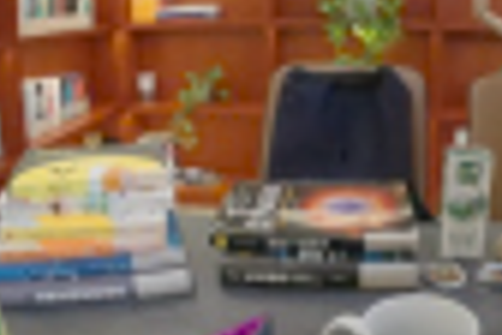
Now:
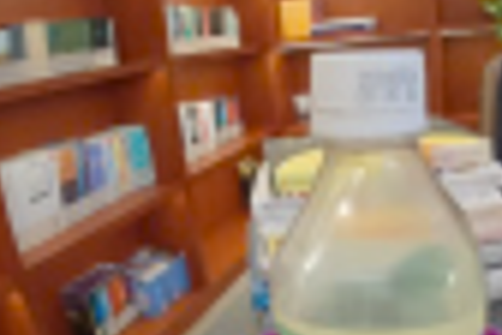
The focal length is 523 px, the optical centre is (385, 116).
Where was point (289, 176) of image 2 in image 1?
[25, 185]
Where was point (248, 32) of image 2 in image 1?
[100, 12]
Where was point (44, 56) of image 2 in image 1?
out of view
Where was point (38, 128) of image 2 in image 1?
out of view
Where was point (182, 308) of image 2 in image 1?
hidden
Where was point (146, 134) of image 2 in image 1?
out of view
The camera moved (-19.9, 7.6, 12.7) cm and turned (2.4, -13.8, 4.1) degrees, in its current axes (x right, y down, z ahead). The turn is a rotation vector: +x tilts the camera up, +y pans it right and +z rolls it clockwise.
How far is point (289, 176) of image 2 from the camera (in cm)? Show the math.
Same point in image 1: (25, 185)
Lens distortion: too large to triangulate
Estimated depth ≈ 44.0 cm
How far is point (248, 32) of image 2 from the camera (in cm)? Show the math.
Same point in image 1: (100, 12)
Lens distortion: too large to triangulate
Estimated depth ≈ 261.6 cm
